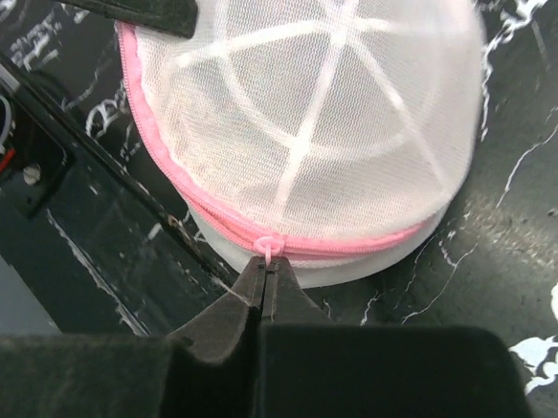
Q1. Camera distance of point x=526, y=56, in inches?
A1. 9.0 in

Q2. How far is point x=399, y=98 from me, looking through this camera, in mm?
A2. 154 mm

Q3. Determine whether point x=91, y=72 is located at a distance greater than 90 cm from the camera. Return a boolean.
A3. false

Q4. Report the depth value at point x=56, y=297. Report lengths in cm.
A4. 33.2 cm

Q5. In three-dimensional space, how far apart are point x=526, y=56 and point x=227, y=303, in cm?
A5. 22.6 cm

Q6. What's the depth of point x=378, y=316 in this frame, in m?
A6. 0.231 m

